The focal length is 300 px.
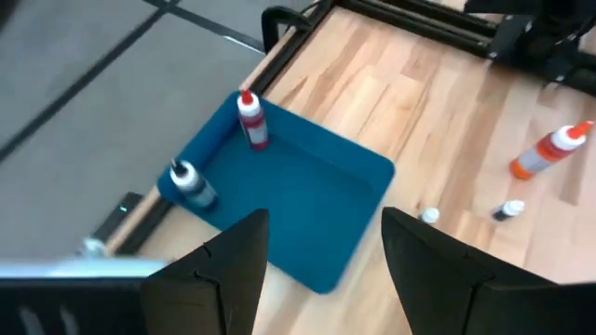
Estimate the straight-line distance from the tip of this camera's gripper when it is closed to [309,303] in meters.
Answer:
0.307

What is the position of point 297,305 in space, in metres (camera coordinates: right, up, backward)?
(-0.003, -0.169, -0.378)

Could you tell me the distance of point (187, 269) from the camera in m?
0.063

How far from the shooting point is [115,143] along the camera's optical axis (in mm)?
1499

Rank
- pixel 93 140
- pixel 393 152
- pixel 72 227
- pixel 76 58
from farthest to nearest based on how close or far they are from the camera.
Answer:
1. pixel 76 58
2. pixel 93 140
3. pixel 72 227
4. pixel 393 152

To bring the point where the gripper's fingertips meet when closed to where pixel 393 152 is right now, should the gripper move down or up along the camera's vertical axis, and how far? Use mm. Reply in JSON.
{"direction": "up", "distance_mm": 48}

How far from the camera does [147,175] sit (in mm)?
1422

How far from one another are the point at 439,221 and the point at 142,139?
1.480m

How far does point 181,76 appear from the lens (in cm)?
166.8

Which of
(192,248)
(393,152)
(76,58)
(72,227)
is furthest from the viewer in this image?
(76,58)

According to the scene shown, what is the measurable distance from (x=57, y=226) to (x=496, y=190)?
5.426 feet

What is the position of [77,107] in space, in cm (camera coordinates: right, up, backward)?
(-119.0, 34.1, -160.1)

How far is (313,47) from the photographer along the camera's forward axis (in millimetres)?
571

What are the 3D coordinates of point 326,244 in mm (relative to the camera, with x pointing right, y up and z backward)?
(36, -99, -409)

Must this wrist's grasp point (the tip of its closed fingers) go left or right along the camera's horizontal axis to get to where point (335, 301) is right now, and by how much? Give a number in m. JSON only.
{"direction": "right", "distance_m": 0.035}

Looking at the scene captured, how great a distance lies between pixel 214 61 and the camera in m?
1.710

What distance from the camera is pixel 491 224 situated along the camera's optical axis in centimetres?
41.4

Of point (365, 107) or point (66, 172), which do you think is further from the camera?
point (66, 172)

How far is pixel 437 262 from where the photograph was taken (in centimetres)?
6.9

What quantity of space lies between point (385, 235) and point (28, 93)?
7.302 ft

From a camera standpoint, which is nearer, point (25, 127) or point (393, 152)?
point (393, 152)

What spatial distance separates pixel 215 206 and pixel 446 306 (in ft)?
1.308

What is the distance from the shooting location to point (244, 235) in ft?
0.268

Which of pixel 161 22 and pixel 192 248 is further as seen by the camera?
pixel 161 22

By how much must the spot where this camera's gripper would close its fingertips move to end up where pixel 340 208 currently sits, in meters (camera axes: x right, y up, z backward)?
(0.048, -0.035, -0.320)

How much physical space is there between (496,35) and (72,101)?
6.312 ft

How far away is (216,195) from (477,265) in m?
0.395
